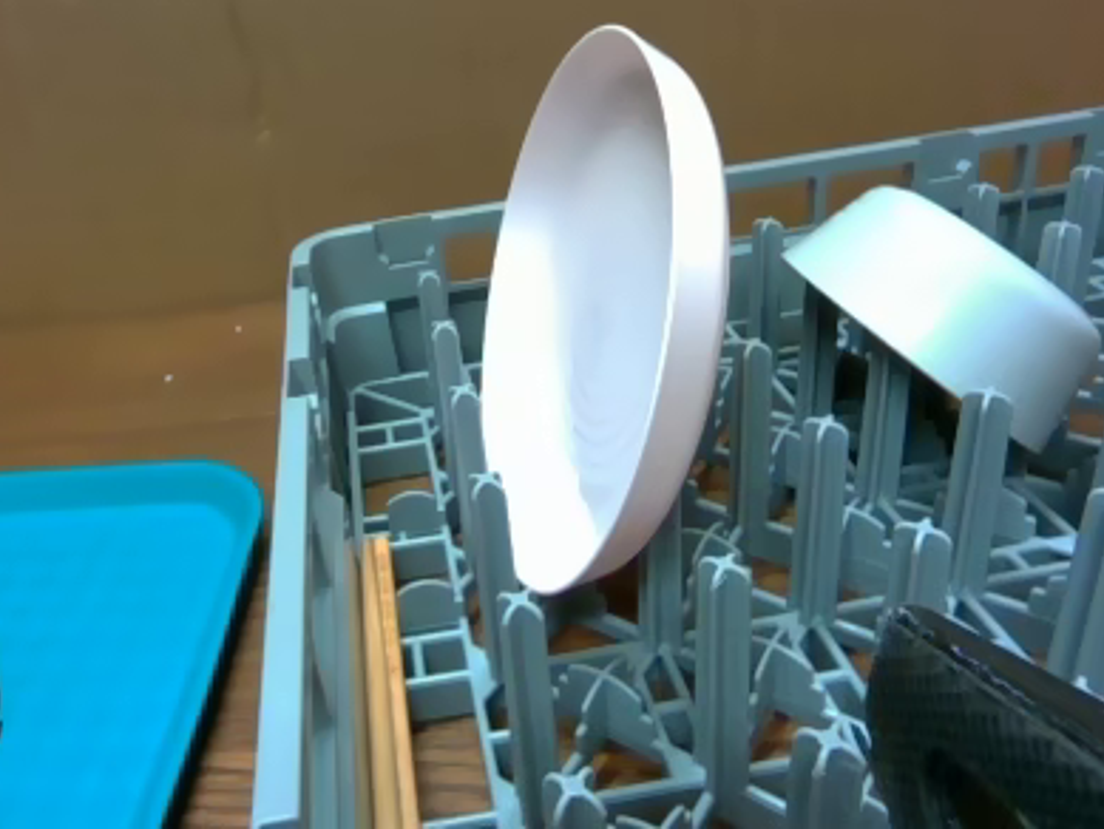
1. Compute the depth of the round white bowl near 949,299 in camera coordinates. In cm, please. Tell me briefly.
30.9 cm.
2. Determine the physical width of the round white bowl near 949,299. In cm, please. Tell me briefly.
Something like 4.9 cm.
